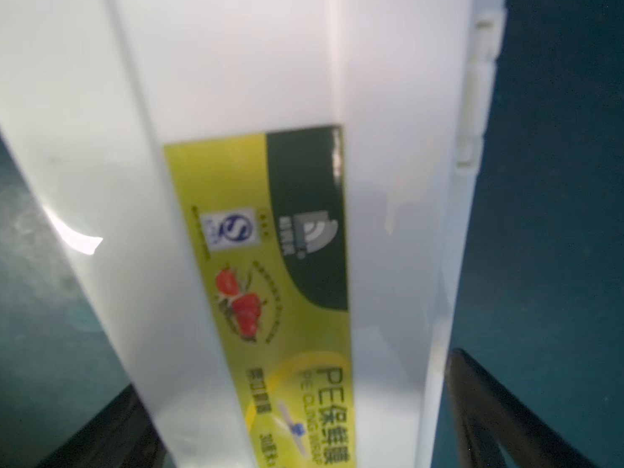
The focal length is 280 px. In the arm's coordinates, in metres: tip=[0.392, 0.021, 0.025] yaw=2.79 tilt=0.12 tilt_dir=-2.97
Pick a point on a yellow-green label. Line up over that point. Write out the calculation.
Yellow-green label: at (282, 280)
Going straight down, the gripper lands at: (306, 376)
Error right in the image ≈ -0.007 m
Error up in the image ≈ 0.046 m
Image right, in the arm's axes = (cos(yaw), sin(yaw)) = (cos(2.79), sin(2.79)) = (-0.939, 0.344)
Image up, in the arm's axes = (-sin(yaw), cos(yaw)) = (-0.344, -0.939)
Move = error right × image right + error up × image up = -0.007 × (-0.939, 0.344) + 0.046 × (-0.344, -0.939) = (-0.009, -0.046) m
Goal = tip + move = (0.392, 0.021) + (-0.009, -0.046) = (0.383, -0.025) m
Distance to move = √((-0.009)² + (-0.046)²) = 0.047 m
Lined up before moving (within 0.02 m)? 0.047 ≥ 0.02, so no
